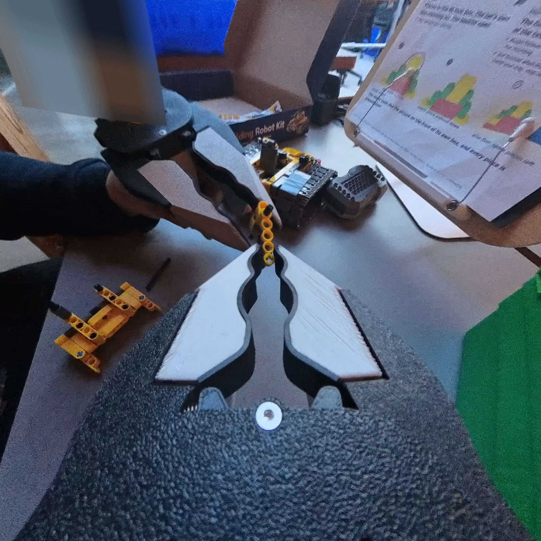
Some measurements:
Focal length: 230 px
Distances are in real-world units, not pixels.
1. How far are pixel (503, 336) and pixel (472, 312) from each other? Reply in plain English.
roughly 3.6 inches
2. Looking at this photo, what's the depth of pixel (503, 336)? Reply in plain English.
Maybe 6.9 inches.
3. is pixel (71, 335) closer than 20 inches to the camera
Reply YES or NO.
YES
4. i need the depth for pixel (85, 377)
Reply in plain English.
It's roughly 7.9 inches from the lens.
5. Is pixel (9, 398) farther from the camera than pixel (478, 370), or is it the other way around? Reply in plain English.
Probably pixel (9, 398).
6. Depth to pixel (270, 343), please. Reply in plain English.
8.8 inches from the camera.
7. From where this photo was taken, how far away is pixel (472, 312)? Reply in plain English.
Maybe 9.9 inches.
